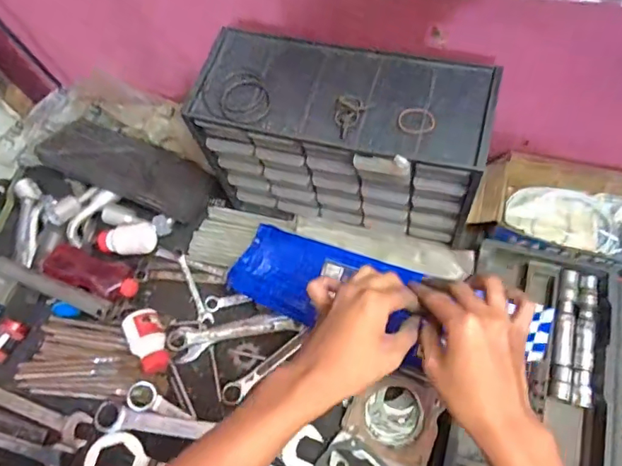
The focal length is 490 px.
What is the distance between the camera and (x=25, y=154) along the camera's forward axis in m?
0.719

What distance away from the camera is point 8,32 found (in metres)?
0.682

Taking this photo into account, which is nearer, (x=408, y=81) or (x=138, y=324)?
(x=408, y=81)

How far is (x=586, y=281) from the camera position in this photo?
0.565 m

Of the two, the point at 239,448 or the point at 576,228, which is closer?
the point at 239,448

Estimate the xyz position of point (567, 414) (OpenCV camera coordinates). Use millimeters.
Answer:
(278, 198, 518)

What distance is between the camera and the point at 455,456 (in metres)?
0.495

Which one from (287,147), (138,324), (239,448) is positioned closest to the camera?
(239,448)

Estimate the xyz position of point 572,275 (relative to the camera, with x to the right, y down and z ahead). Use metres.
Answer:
(0.311, 0.050, 0.568)

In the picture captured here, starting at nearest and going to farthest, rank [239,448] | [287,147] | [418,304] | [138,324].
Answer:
[239,448]
[418,304]
[287,147]
[138,324]

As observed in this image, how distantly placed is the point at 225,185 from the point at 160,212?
0.368 feet

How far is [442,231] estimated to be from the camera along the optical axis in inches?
22.39

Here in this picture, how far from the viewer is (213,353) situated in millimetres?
600

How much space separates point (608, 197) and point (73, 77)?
74.9 centimetres

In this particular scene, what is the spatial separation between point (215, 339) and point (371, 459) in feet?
0.744

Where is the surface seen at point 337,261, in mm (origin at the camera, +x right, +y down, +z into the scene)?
(33, 35, 602)

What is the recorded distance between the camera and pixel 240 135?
0.505 meters

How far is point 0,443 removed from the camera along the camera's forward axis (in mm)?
577

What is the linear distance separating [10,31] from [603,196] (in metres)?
0.800

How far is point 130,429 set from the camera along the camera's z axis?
1.838 feet

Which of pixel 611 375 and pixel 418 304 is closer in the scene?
pixel 418 304

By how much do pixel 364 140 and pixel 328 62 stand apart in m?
0.097

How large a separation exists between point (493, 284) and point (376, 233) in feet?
0.663
